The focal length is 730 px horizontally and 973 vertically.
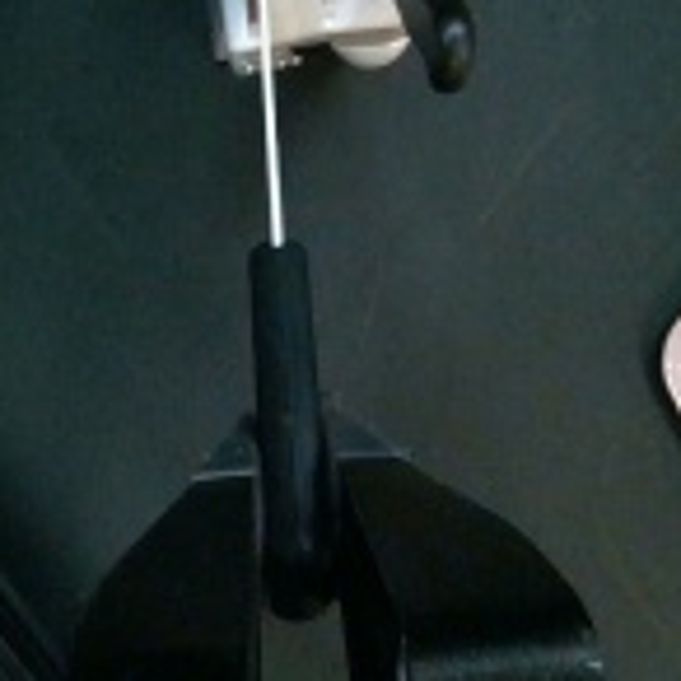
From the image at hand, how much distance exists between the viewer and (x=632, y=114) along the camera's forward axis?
37.0cm

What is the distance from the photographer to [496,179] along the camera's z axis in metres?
0.363

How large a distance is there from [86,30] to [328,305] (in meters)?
0.150

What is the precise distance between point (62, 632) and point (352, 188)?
214mm

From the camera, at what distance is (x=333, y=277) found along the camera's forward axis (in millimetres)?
354

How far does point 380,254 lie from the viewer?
1.171 feet

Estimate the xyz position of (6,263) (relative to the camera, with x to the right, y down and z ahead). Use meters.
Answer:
(-0.157, -0.027, 0.333)

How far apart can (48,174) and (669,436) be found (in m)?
0.320

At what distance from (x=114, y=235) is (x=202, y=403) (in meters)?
0.073

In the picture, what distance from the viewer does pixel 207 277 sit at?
1.134ft

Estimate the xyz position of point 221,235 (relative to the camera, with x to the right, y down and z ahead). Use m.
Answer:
(-0.057, -0.038, 0.346)

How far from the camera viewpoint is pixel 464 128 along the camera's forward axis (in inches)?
14.15

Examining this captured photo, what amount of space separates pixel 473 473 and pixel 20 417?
0.726 ft

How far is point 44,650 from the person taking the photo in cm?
34.0

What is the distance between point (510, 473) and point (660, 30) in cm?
17.9

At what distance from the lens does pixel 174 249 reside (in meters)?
0.343

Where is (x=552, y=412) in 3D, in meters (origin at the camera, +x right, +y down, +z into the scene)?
(0.105, 0.027, 0.374)

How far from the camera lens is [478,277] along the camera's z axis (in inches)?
14.35
